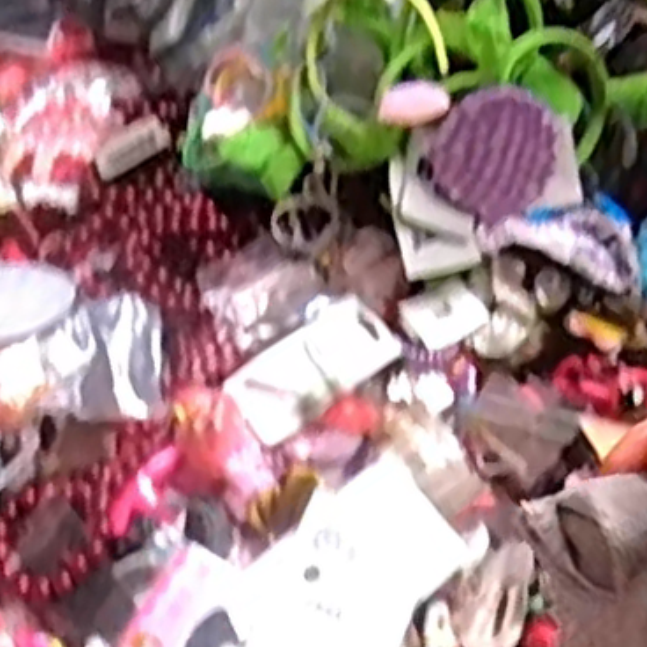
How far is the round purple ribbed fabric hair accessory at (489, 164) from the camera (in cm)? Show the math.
Opposite edges: (489, 86), (489, 226)
Actual size ≈ 10.6 cm
Size in pixels = 226 - 86 = 140 px
Focal length ≈ 1110 px
Depth = focal length × actual size / size in pixels = 1110 × 10.6 / 140 = 84.0 cm
